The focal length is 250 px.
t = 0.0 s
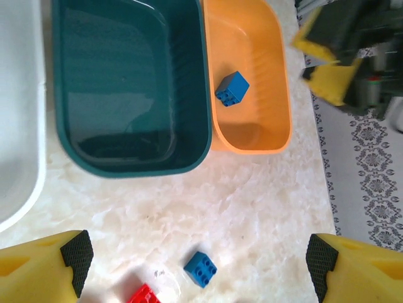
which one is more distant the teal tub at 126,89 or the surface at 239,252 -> the surface at 239,252
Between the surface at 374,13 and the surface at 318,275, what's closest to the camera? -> the surface at 318,275
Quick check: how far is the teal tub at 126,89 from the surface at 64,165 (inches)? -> 4.6in
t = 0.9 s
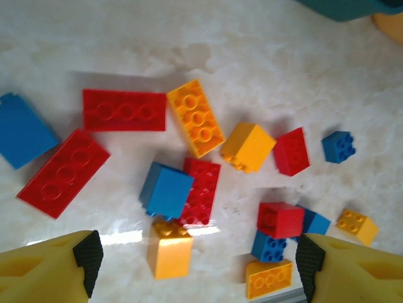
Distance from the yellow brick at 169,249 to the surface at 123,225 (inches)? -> 1.9in
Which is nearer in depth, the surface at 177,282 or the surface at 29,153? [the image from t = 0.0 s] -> the surface at 29,153
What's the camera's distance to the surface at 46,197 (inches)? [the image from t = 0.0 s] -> 9.8in
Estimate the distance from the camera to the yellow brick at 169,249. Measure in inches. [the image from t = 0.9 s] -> 8.5in
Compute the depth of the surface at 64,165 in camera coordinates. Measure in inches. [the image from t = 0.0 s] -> 10.3in
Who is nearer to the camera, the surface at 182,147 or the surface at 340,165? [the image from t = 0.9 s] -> the surface at 182,147
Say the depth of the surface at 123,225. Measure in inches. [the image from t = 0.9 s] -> 9.0in
